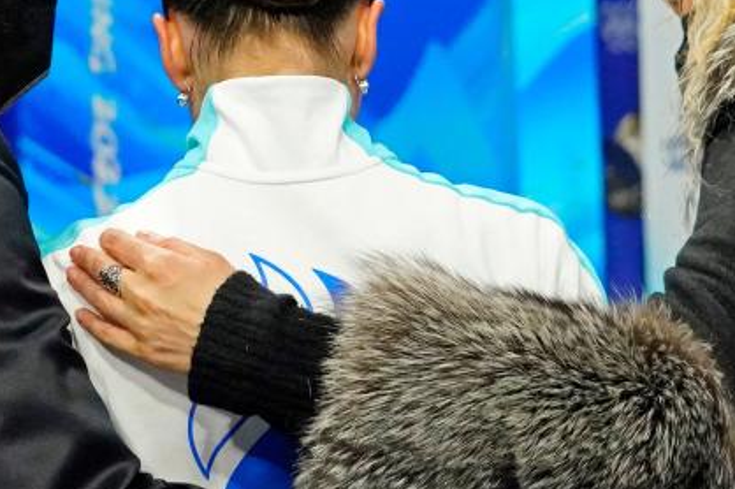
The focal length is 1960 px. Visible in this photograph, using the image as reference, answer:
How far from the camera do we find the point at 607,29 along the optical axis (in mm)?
8732

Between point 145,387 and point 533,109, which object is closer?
point 145,387

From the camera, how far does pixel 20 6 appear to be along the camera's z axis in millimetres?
1769

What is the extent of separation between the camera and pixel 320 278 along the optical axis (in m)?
1.57

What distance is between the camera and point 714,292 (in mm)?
1457

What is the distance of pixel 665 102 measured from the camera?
7.44 m

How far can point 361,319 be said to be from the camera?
1449 mm

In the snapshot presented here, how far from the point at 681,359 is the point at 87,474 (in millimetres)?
431

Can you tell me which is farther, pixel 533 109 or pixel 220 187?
pixel 533 109

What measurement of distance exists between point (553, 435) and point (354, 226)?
279 millimetres

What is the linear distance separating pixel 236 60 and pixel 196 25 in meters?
0.05

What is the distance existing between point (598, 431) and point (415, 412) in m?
0.13

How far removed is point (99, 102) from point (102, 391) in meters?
9.96

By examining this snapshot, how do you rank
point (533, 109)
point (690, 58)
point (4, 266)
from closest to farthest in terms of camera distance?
point (4, 266) → point (690, 58) → point (533, 109)

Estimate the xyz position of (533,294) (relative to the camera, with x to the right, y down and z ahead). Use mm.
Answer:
(125, 38, 1481)

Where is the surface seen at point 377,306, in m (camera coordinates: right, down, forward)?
(0.01, 0.05, 1.45)

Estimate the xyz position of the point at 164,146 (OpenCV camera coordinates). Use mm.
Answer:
(-1135, -546, 10913)

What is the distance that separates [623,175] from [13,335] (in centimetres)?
726

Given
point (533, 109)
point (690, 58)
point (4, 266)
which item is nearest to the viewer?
point (4, 266)

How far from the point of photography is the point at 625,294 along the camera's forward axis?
1524 millimetres

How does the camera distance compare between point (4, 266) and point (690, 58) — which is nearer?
point (4, 266)

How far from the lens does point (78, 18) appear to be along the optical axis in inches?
450

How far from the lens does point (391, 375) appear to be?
1418mm
